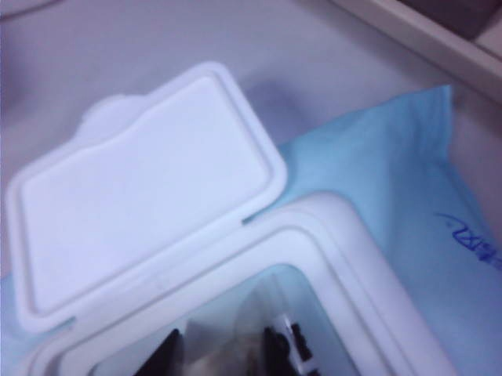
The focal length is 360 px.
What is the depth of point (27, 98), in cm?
17.5
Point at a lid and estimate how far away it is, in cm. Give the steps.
Position in the image: (169, 164)
Endpoints: (11, 250), (256, 117)
Apparent size = √((256 - 11)² + (250 - 117)²) = 279 px
True size ≈ 9.6 cm
Distance = focal length · true size / apparent size = 360 · 9.6 / 279 = 12.4 cm
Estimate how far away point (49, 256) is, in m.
0.121
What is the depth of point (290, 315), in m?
0.098
